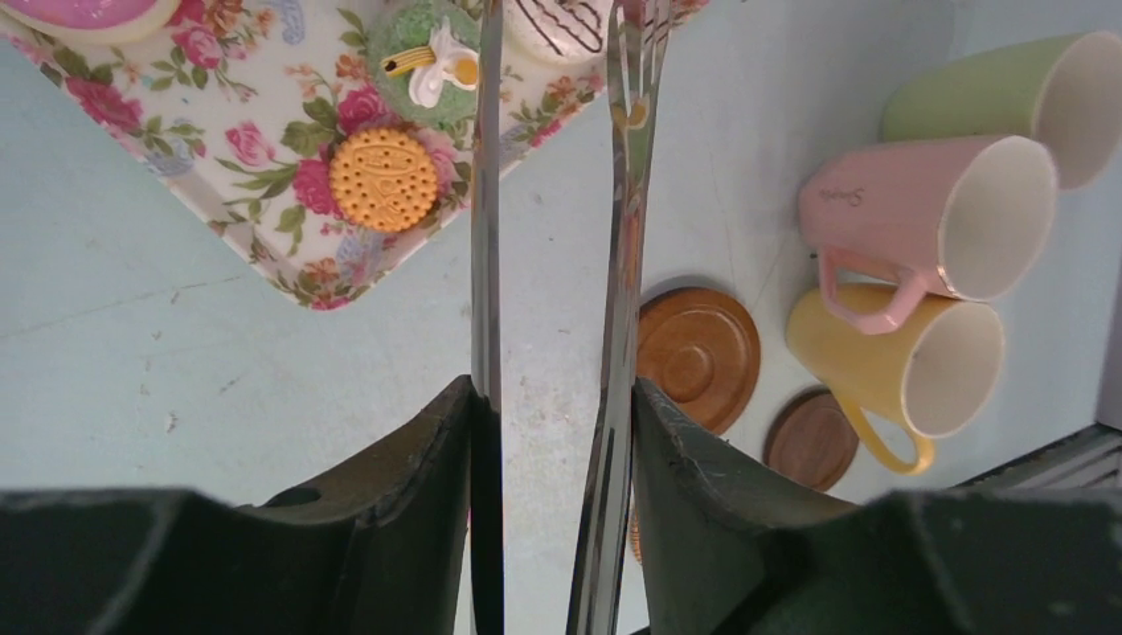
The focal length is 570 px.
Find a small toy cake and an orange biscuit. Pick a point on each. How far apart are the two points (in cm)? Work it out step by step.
Small toy cake: pixel (422, 53), depth ≈ 23.6 cm
Orange biscuit: pixel (384, 171), depth ≈ 26.3 cm
Offset across the image ≈ 4.9 cm
Depth offset = 26.3 − 23.6 = 2.7 cm
Distance = √(offset across the image² + depth offset²) = √(4.9² + 2.7²) = 5.6 cm
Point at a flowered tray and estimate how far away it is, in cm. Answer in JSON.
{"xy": [228, 98], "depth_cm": 24.3}
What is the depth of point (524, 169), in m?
0.301
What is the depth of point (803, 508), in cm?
6.7
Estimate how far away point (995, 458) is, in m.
0.532
